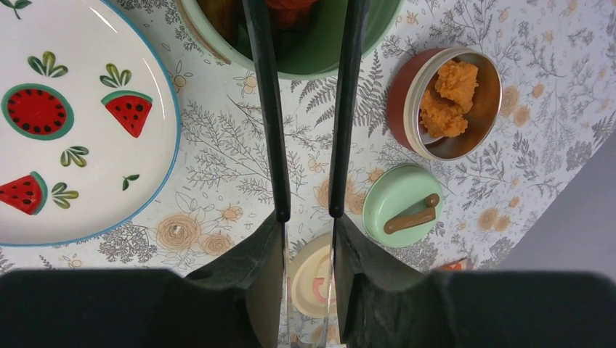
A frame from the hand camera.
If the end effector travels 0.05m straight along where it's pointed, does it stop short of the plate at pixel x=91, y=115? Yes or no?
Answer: yes
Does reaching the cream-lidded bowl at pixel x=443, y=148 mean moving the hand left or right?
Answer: right
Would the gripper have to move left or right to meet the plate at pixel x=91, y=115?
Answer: left
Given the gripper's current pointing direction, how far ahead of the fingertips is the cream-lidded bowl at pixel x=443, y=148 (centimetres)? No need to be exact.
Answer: 17cm
